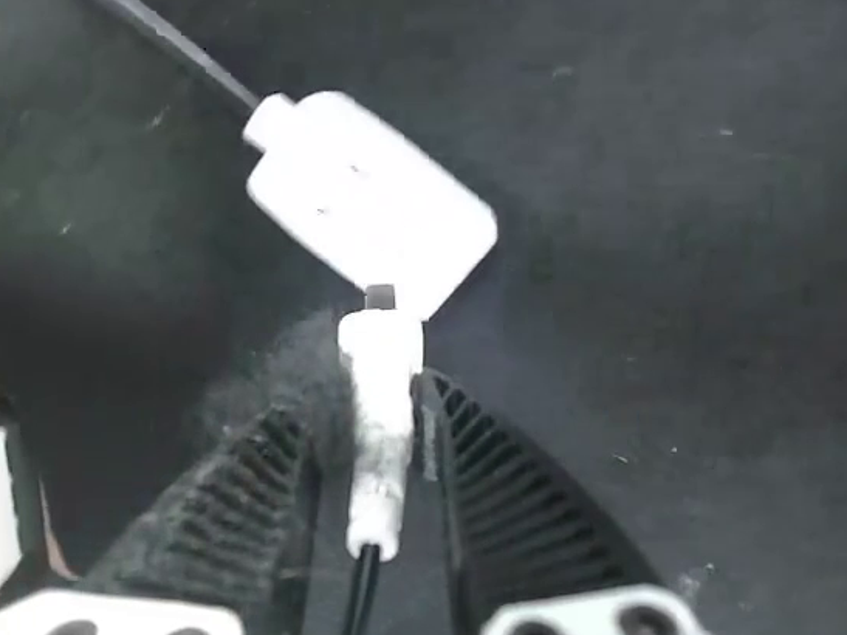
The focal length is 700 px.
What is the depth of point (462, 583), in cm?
8.4
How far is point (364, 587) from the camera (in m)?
0.11
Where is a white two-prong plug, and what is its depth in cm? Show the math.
Location: (380, 356)
Edges: (380, 310), (380, 549)
Apparent size = 549 - 310 = 239 px
True size ≈ 4.1 cm
Distance from the camera = focal length × true size / apparent size = 700 × 4.1 / 239 = 12.0 cm
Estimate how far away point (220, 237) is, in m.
0.17
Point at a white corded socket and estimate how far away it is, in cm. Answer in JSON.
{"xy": [370, 216], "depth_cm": 14.9}
